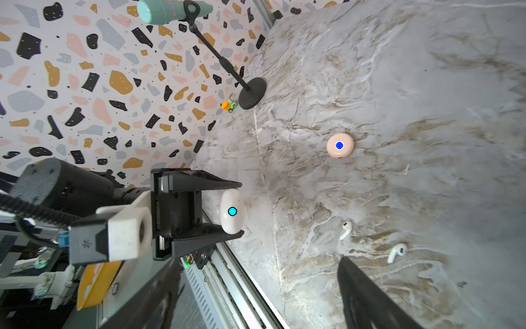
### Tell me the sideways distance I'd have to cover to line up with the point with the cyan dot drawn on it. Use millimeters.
left 27 mm

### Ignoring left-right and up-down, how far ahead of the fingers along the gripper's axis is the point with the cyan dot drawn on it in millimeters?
95 mm

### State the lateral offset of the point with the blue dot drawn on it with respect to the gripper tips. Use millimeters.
right 160 mm

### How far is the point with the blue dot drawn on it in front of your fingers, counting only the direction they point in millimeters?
269 mm

